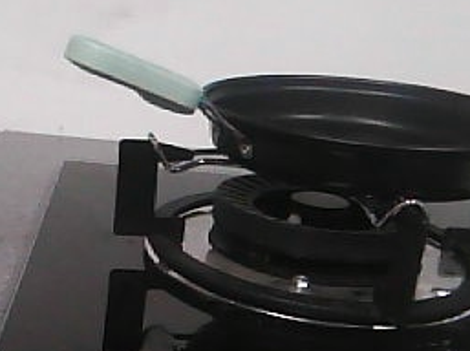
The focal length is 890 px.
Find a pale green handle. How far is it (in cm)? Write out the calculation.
Location: (165, 88)
Edges: (66, 46), (199, 103)
Apparent size = sqrt((199 - 66)^2 + (103 - 46)^2) = 145 px
Actual size: about 6.4 cm
Distance = focal length * actual size / apparent size = 890 * 6.4 / 145 = 39.3 cm
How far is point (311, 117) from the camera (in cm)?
50.1
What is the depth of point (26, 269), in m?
0.439
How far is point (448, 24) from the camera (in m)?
0.691
